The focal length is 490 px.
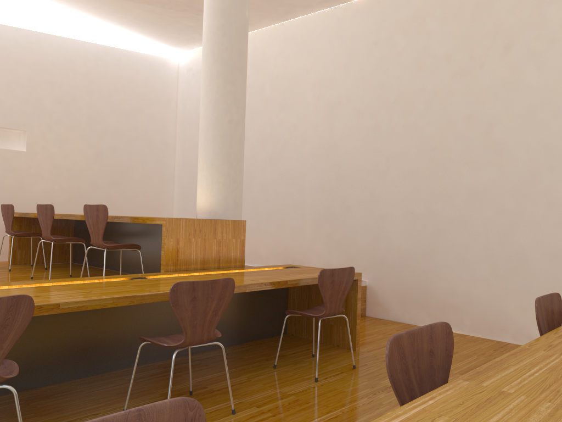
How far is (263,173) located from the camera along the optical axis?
251 inches

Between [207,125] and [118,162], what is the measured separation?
3.16 m

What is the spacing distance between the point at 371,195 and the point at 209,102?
1994 millimetres

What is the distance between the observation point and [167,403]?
78 centimetres

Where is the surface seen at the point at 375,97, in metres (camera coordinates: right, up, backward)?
(1.01, 1.22, -5.24)

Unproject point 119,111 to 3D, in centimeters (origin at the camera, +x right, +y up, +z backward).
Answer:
(-235, 144, -708)

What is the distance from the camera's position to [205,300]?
2334 mm

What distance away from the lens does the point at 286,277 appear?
10.9ft

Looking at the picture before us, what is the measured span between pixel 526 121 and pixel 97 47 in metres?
5.59

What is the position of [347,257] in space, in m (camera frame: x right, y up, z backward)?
(0.74, -0.52, -5.42)

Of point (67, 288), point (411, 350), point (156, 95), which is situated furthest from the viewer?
point (156, 95)

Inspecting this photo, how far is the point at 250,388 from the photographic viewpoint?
2.86m

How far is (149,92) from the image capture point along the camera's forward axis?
743 cm

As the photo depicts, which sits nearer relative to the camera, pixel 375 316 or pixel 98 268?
pixel 375 316

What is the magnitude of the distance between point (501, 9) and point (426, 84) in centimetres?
90

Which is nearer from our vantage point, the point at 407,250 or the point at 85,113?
the point at 407,250

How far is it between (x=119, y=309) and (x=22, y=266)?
3023 mm

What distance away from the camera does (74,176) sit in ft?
21.7

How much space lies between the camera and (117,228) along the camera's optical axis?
17.5 ft

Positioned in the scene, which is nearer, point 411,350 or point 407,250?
point 411,350

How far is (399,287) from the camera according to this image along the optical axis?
4.96 metres

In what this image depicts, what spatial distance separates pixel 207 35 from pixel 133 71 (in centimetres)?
320

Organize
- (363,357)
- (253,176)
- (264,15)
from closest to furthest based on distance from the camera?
(363,357) < (264,15) < (253,176)
